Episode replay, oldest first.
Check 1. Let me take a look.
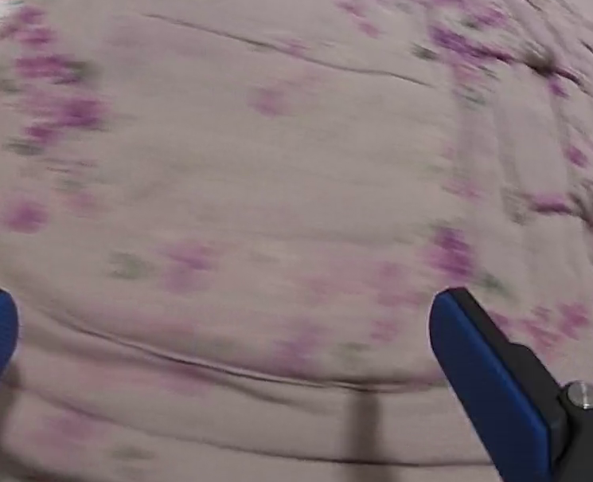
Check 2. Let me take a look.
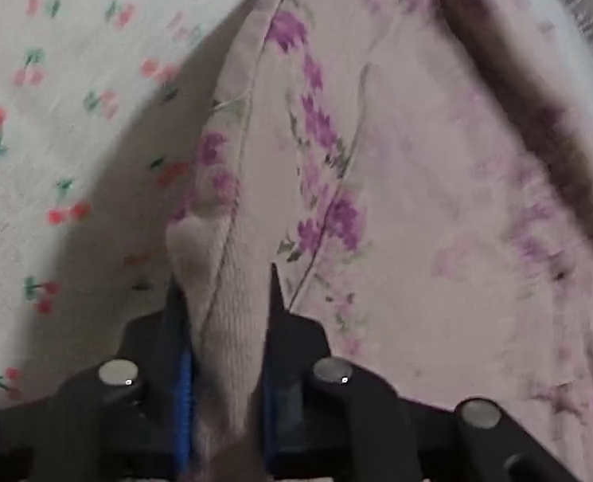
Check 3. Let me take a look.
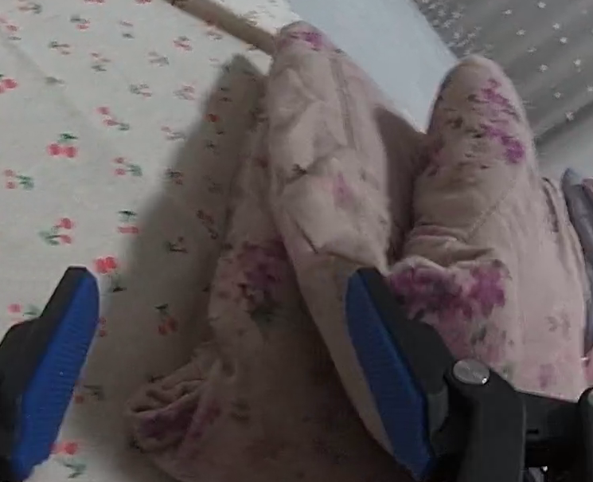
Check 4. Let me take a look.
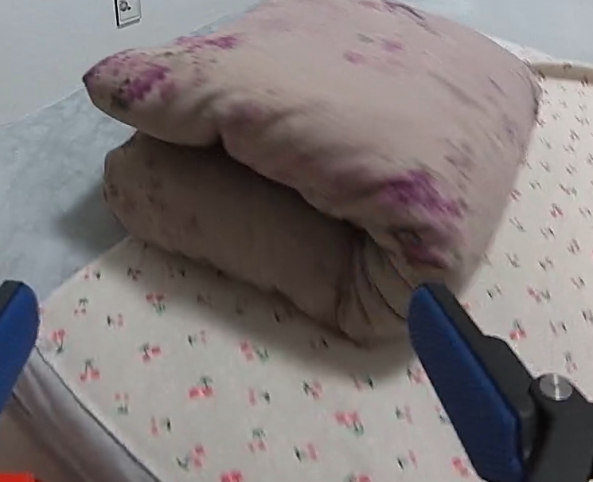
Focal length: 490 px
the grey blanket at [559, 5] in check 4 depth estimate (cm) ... 89
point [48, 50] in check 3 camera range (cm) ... 20
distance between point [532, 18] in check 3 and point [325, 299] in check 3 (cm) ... 247
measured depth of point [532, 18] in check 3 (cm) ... 205
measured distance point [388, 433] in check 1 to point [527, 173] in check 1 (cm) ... 15
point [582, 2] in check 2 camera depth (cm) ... 198
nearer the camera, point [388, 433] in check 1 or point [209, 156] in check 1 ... point [388, 433] in check 1
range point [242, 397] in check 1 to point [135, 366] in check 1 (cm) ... 3
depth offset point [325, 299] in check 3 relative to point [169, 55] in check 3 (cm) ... -11
